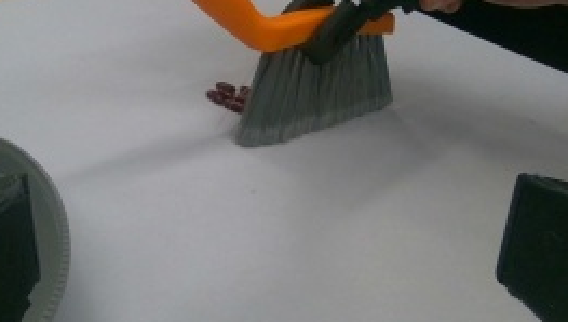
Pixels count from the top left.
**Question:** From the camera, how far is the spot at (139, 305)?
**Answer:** 187 mm.

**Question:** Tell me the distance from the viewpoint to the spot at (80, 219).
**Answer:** 214 mm.

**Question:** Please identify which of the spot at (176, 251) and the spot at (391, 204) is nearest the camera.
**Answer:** The spot at (176, 251).

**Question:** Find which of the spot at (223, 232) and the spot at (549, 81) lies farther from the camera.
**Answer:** The spot at (549, 81).

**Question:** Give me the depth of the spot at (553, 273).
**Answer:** 84 mm.

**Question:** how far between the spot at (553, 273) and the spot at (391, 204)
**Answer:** 206 mm.

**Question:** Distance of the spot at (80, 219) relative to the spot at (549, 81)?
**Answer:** 499 mm.

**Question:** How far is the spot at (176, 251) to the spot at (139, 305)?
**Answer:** 34 mm.

